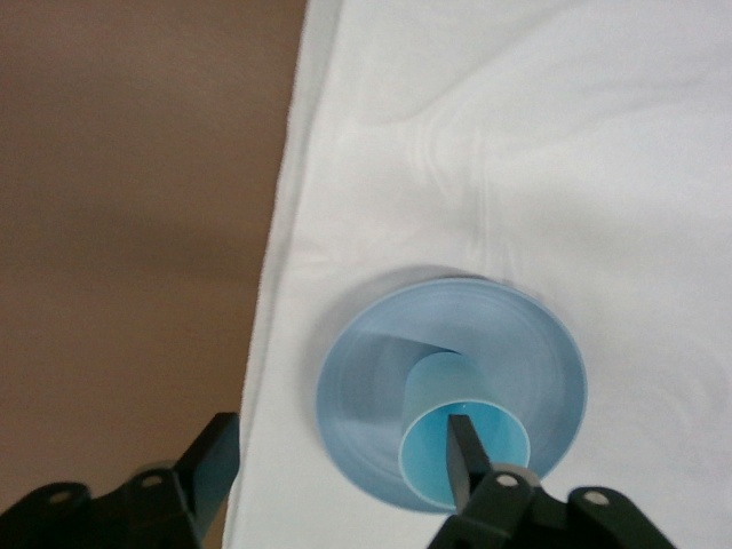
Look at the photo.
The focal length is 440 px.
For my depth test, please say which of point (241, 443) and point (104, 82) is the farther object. Point (241, 443).
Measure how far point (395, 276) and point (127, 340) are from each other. 20.8 cm.
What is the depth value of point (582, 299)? 32.0 cm.
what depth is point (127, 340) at 33.4 cm.
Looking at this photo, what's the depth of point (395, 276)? 31.5 cm.
